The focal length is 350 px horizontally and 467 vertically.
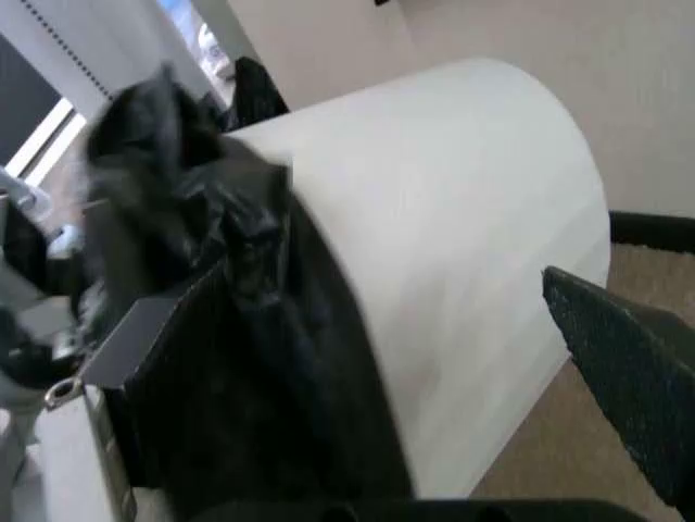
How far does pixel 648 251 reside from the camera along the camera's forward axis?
1.826ft

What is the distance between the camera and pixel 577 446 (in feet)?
1.641

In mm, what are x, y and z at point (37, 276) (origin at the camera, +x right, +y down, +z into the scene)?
(-212, 8, 242)

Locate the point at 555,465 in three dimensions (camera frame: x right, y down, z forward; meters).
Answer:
(0.306, 0.221, 0.503)

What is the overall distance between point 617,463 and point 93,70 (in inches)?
56.97

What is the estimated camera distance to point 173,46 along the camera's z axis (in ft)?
3.969

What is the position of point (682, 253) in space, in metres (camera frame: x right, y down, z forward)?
(0.520, -0.009, 0.533)

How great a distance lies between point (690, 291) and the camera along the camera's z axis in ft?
1.671

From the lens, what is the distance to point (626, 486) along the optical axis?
454 mm

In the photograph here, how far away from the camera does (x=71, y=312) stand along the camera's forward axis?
0.260 m

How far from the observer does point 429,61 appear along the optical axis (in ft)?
1.876

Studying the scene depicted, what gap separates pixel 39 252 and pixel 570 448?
635 millimetres

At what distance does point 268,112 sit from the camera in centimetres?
93.4

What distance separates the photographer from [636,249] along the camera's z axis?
1.863ft
